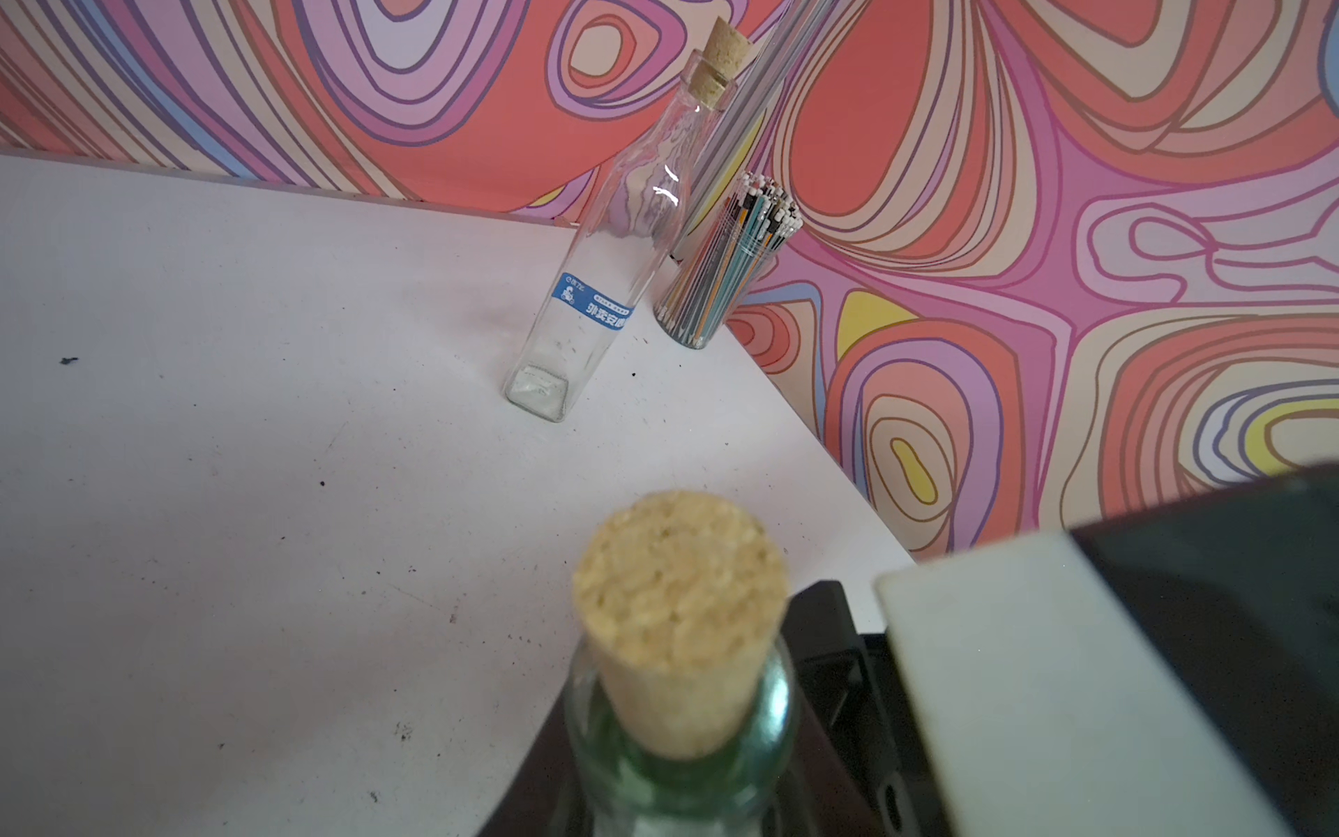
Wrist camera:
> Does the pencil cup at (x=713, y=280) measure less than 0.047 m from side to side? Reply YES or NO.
NO
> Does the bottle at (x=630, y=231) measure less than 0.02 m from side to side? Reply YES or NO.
NO
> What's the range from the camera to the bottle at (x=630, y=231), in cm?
Maybe 28.7 cm.
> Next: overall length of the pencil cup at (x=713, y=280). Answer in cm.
Somewhere around 14.7 cm.
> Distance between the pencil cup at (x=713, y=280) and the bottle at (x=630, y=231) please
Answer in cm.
I'd say 26.5 cm.
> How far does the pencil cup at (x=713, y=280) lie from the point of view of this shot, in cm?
Looks like 53.9 cm.
